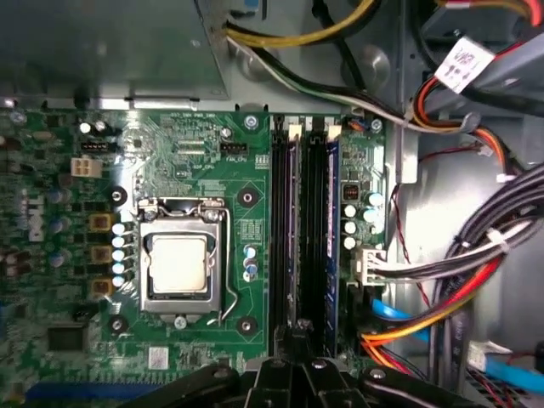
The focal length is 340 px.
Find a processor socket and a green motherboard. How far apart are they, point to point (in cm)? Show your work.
Processor socket: pixel (180, 268), depth ≈ 19.0 cm
Green motherboard: pixel (196, 170), depth ≈ 19.4 cm
Gap across the image ≈ 5.6 cm
Depth gap = 19.4 − 19.0 = 0.4 cm
Total distance = √(gap across the image² + depth gap²) = √(5.6² + 0.4²) = 5.6 cm
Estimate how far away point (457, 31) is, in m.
0.189
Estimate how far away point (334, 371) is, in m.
0.103
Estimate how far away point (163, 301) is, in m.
0.191
